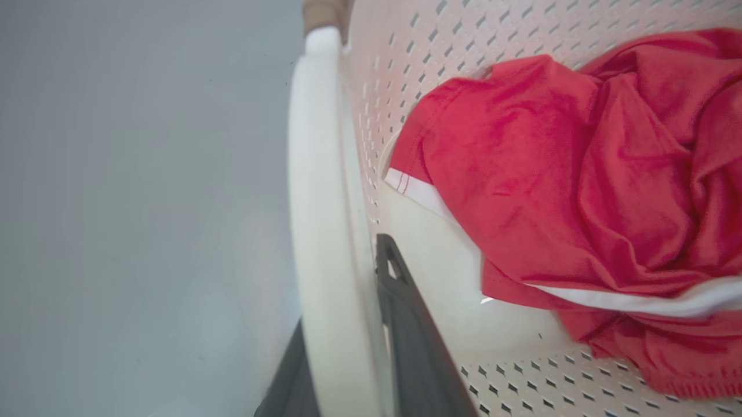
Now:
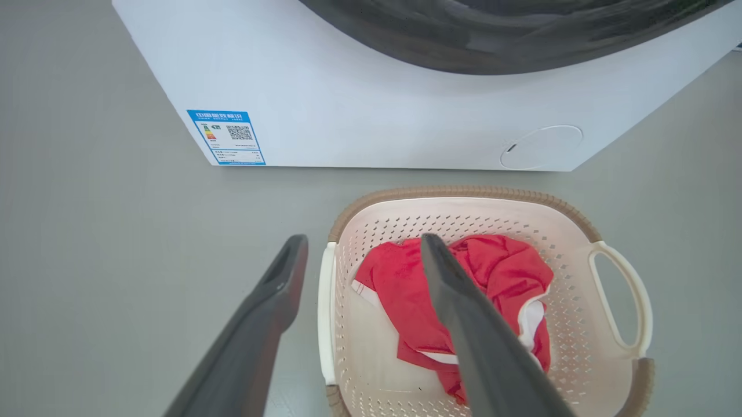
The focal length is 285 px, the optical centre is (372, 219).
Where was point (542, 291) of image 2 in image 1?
out of view
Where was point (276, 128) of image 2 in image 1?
out of view
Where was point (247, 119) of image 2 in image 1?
out of view
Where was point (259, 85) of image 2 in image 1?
out of view
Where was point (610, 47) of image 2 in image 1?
out of view
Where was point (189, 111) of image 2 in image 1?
out of view
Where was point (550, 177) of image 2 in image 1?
out of view
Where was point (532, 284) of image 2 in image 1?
out of view
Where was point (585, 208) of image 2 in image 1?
out of view
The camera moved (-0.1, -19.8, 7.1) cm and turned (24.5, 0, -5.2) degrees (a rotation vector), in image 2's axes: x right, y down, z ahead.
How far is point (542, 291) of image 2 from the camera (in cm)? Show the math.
Match in image 1: out of view, so can't triangulate
Depth ~ 33.2 cm
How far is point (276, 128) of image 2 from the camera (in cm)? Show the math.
Match in image 1: out of view, so can't triangulate
Depth ~ 37.4 cm
